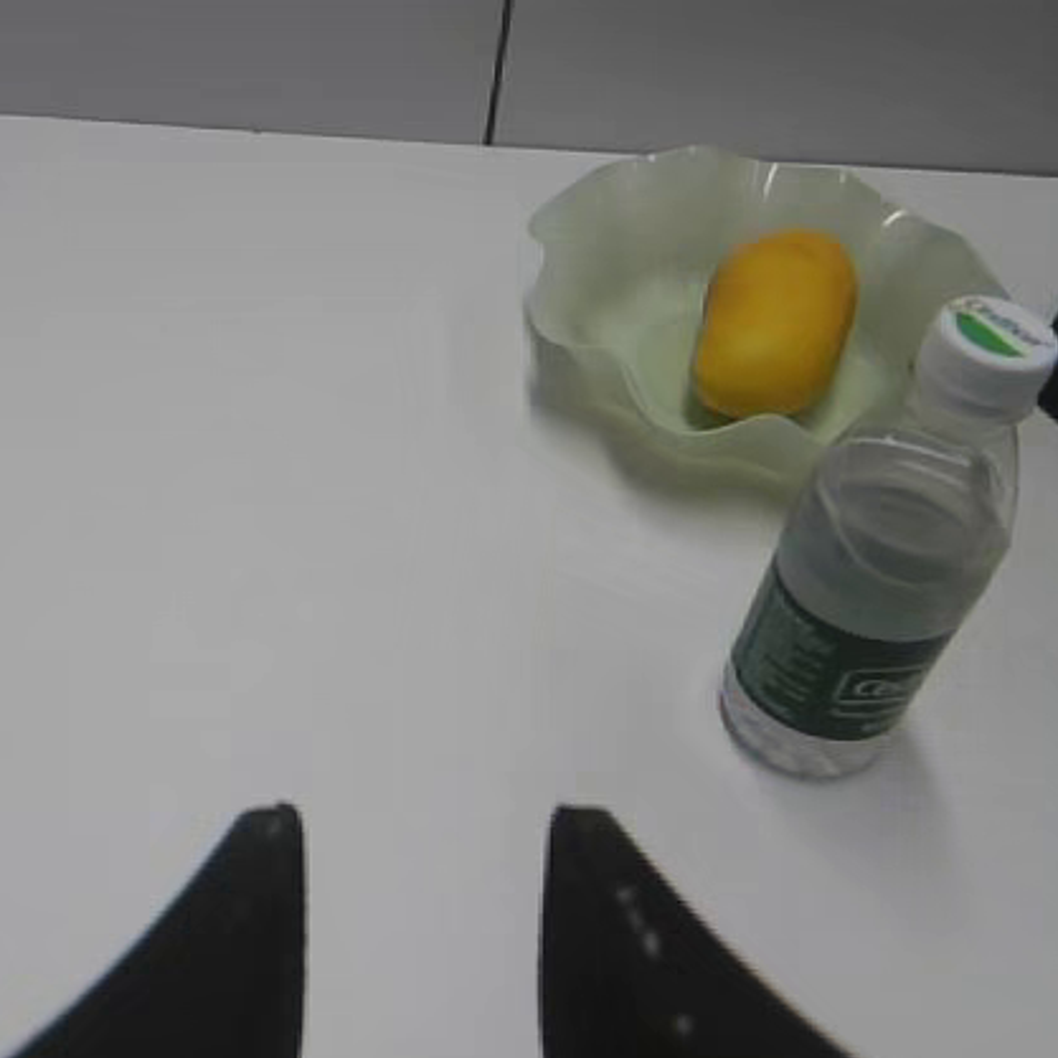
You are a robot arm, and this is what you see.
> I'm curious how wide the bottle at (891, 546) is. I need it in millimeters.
around 56 millimeters
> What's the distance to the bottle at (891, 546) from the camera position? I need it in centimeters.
around 34.9 centimeters
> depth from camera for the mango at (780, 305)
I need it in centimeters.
around 52.9 centimeters
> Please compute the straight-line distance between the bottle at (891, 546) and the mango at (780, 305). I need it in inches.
around 8.2 inches
